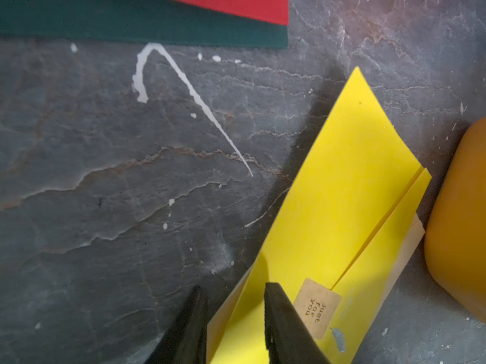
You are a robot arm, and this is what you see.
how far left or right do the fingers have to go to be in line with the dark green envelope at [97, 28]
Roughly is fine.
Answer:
left 5 centimeters
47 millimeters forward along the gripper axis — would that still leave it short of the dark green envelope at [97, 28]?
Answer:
no
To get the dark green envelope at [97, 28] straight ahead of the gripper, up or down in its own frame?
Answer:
up
